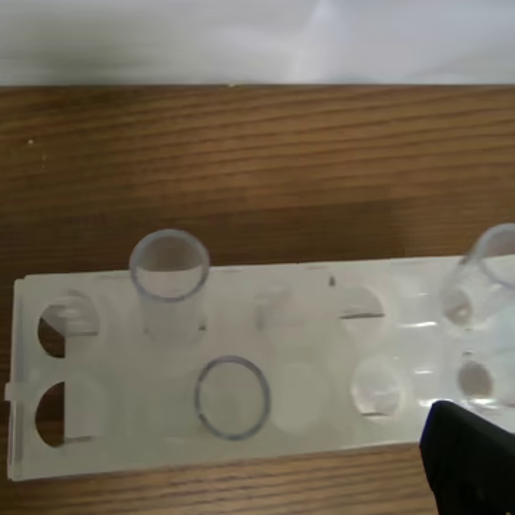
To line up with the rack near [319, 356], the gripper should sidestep right.
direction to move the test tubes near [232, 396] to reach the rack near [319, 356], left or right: right
